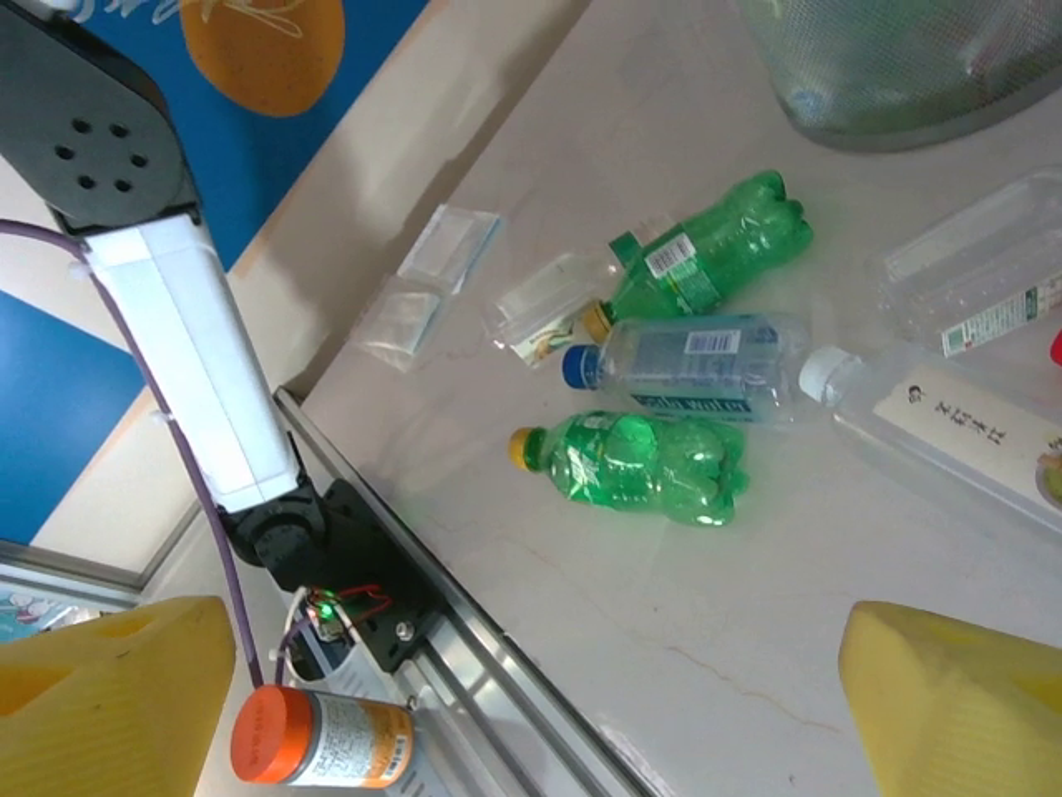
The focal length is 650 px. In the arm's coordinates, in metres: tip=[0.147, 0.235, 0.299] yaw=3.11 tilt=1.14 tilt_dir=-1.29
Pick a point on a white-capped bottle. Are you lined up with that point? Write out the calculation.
White-capped bottle: at (930, 415)
Where the gripper would land if lowered vertically: (884, 762)
Error right in the image ≈ 0.064 m
Error up in the image ≈ 0.132 m
Image right, in the arm's axes = (cos(yaw), sin(yaw)) = (cos(3.11), sin(3.11)) = (-1.000, 0.032)
Image up, in the arm's axes = (-sin(yaw), cos(yaw)) = (-0.032, -1.000)
Move = error right × image right + error up × image up = 0.064 × (-1.000, 0.032) + 0.132 × (-0.032, -1.000) = (-0.068, -0.130) m
Goal = tip + move = (0.147, 0.235) + (-0.068, -0.130) = (0.079, 0.105) m
Distance to move = √((-0.068)² + (-0.130)²) = 0.147 m
Lined up (within 0.02 m)? 0.147 ≥ 0.02, so no
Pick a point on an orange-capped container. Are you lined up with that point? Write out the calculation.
Orange-capped container: at (324, 739)
Where the gripper would land if lowered vertically: (884, 762)
Error right in the image ≈ -0.288 m
Error up in the image ≈ 0.015 m
Image right, in the arm's axes = (cos(yaw), sin(yaw)) = (cos(3.11), sin(3.11)) = (-1.000, 0.032)
Image up, in the arm's axes = (-sin(yaw), cos(yaw)) = (-0.032, -1.000)
Move = error right × image right + error up × image up = -0.288 × (-1.000, 0.032) + 0.015 × (-0.032, -1.000) = (0.288, -0.024) m
Goal = tip + move = (0.147, 0.235) + (0.288, -0.024) = (0.435, 0.211) m
Distance to move = √(0.288² + (-0.024)²) = 0.289 m
Lined up (within 0.02 m)? 0.289 ≥ 0.02, so no
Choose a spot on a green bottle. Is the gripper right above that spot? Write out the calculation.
Green bottle: at (651, 465)
Where the gripper would land if lowered vertically: (884, 762)
Error right in the image ≈ -0.077 m
Error up in the image ≈ 0.150 m
Image right, in the arm's axes = (cos(yaw), sin(yaw)) = (cos(3.11), sin(3.11)) = (-1.000, 0.032)
Image up, in the arm's axes = (-sin(yaw), cos(yaw)) = (-0.032, -1.000)
Move = error right × image right + error up × image up = -0.077 × (-1.000, 0.032) + 0.150 × (-0.032, -1.000) = (0.072, -0.152) m
Goal = tip + move = (0.147, 0.235) + (0.072, -0.152) = (0.219, 0.083) m
Distance to move = √(0.072² + (-0.152)²) = 0.168 m
Lined up (within 0.02 m)? 0.168 ≥ 0.02, so no
